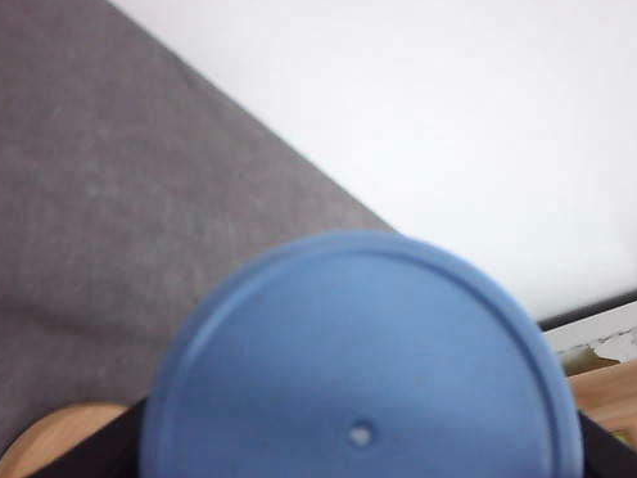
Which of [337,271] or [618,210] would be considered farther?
[618,210]

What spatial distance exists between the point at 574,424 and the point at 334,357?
33mm

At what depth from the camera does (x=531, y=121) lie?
0.85 m

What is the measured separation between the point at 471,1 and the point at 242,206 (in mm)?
341

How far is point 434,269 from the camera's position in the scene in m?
0.08

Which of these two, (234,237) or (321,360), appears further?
(234,237)

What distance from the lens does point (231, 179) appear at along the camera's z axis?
2.170ft

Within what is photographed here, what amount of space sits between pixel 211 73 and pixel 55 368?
41.2 cm

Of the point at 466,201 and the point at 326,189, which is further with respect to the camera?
the point at 466,201

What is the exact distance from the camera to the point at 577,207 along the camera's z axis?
3.561ft

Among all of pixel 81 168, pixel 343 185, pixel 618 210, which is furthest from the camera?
pixel 618 210

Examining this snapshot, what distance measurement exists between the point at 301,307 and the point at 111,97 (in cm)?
51.8

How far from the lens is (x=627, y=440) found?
211 millimetres

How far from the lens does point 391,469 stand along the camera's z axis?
0.244 feet

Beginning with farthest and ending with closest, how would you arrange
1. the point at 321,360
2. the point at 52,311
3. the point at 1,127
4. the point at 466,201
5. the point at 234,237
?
the point at 466,201 → the point at 234,237 → the point at 1,127 → the point at 52,311 → the point at 321,360

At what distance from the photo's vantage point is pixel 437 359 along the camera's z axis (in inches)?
3.09

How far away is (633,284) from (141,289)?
1.38 metres

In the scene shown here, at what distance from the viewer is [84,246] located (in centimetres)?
44.7

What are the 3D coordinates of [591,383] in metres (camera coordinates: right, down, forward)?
(0.103, 0.055, 0.216)

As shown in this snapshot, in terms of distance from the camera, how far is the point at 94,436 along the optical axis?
0.09 meters

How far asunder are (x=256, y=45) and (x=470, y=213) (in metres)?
0.54

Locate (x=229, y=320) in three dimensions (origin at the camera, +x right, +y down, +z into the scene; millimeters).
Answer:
(-12, 11, 78)

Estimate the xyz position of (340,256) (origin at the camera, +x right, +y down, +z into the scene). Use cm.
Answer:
(0.3, 0.2, 8.2)
